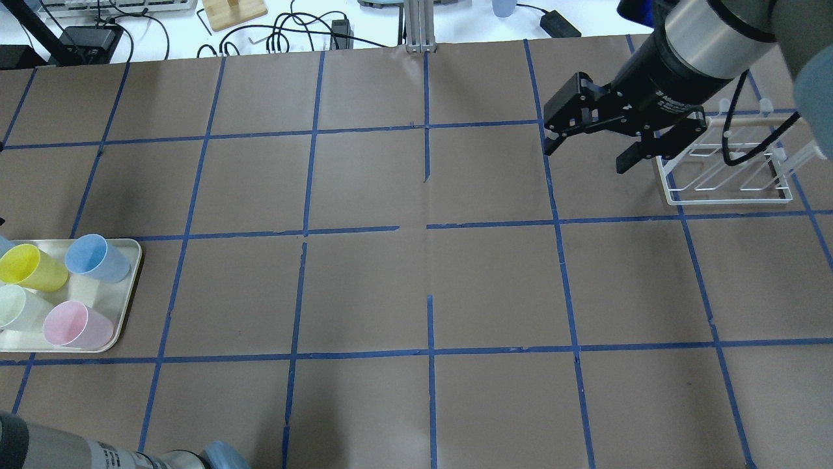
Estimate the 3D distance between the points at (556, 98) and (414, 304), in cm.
48.5
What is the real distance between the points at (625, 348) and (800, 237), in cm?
40.4
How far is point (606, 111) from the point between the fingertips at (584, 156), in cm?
9.3
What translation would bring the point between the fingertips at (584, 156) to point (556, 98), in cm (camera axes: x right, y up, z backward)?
-5.8, 4.2, 8.3
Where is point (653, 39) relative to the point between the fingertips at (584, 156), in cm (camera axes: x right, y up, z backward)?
0.3, 7.1, 14.8
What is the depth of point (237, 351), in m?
0.80
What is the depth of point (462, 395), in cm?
75.3
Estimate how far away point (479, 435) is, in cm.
72.2
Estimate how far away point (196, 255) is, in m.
0.89
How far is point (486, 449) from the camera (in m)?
0.71
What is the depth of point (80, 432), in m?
0.77
